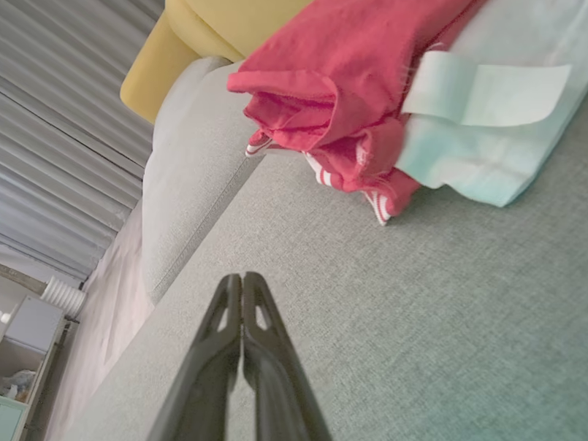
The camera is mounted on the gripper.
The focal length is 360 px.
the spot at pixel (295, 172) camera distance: 31 centimeters
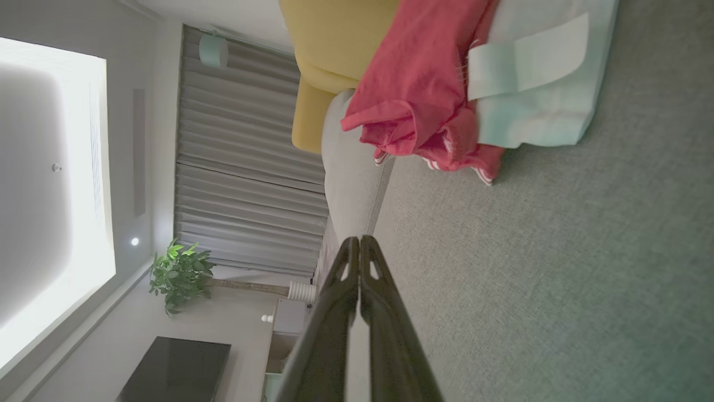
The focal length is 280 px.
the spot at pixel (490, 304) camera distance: 16 centimeters
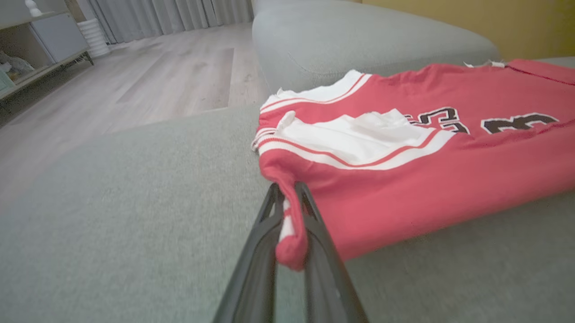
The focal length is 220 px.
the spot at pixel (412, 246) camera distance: 13 centimeters
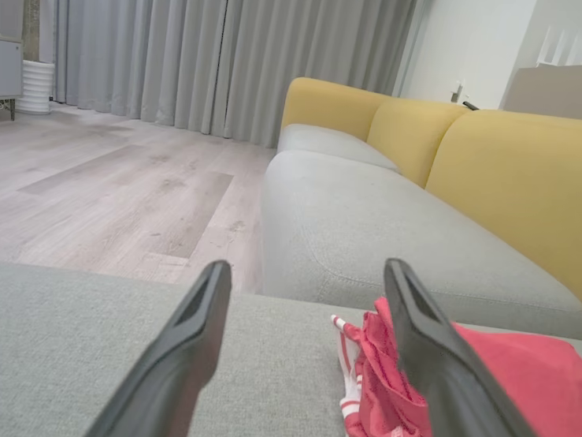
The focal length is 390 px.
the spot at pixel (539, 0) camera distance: 163 centimeters
